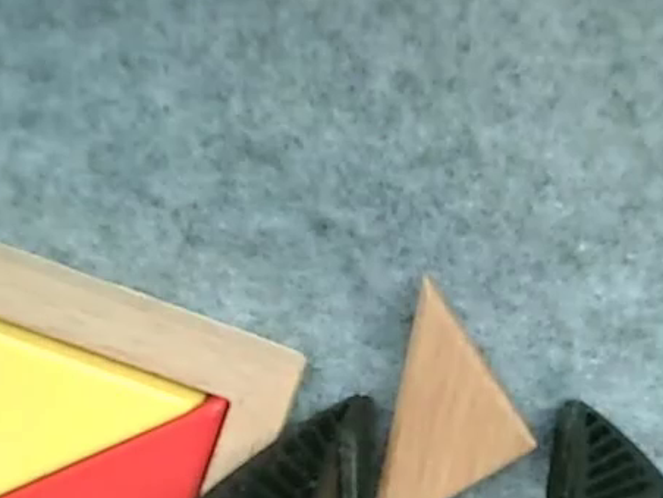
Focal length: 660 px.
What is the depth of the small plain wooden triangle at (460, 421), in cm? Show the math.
True size ≈ 2.4 cm
Endpoints: (394, 408), (532, 437)
Size in the image = √((532 − 394)² + (437 − 408)²) = 141 px
Depth = focal length × true size / size in the image = 660 × 2.4 / 141 = 11.2 cm
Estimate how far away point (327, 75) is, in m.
0.11
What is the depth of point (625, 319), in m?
0.12
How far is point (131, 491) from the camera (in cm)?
11.4
